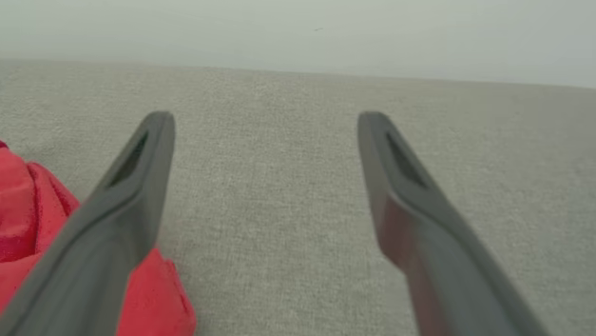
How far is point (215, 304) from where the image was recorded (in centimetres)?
25.8

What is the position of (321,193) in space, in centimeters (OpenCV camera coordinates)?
(1.5, 1.6, 32.4)

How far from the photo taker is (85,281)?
0.230 feet

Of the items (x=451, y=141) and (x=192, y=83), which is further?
(x=192, y=83)

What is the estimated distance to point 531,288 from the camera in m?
0.281

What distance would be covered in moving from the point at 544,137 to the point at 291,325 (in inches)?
10.74

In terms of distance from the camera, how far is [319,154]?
355 mm

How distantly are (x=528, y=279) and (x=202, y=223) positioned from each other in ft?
0.637

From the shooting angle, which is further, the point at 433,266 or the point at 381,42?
the point at 381,42

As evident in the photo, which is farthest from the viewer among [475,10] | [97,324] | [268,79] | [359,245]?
[475,10]

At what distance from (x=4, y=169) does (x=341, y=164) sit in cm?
22.0

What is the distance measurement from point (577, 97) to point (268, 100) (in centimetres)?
30.0

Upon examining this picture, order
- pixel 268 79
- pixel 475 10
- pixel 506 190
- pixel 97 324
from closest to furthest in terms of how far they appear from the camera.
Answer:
pixel 97 324, pixel 506 190, pixel 268 79, pixel 475 10

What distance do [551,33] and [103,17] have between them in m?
0.590

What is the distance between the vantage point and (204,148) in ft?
1.159

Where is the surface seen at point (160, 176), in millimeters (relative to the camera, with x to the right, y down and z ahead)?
(-28, 2, 94)

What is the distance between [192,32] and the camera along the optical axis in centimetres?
61.0

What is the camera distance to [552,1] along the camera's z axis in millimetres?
561

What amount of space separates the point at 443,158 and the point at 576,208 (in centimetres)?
9.1

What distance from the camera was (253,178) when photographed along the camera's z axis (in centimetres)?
33.1

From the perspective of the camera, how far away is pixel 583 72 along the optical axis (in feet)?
2.030

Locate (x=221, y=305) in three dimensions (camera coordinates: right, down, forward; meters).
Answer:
(-0.041, 0.072, 0.259)

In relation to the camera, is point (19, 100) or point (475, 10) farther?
point (475, 10)
